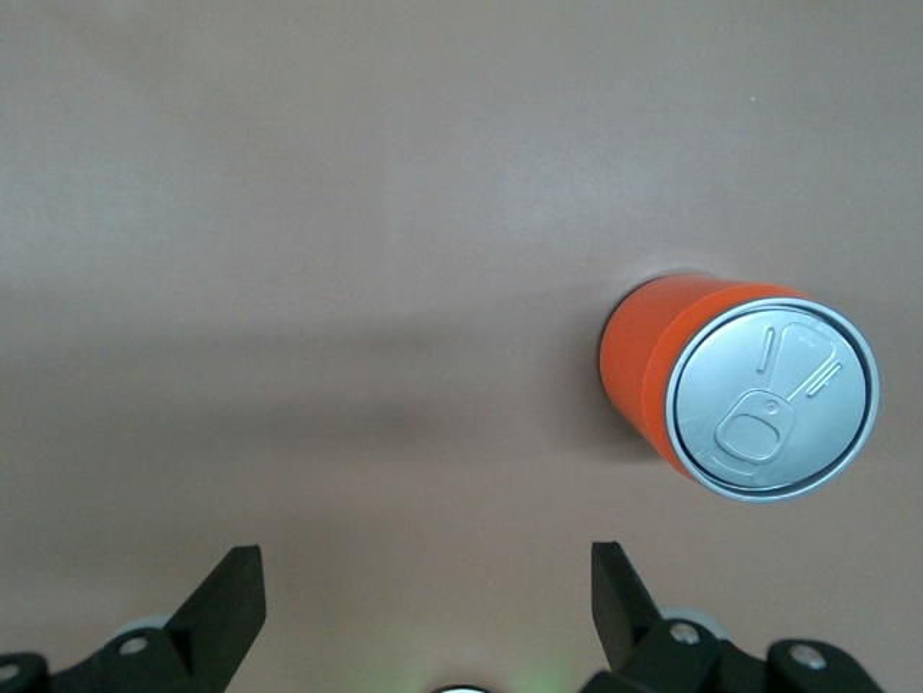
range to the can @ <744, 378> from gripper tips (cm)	35
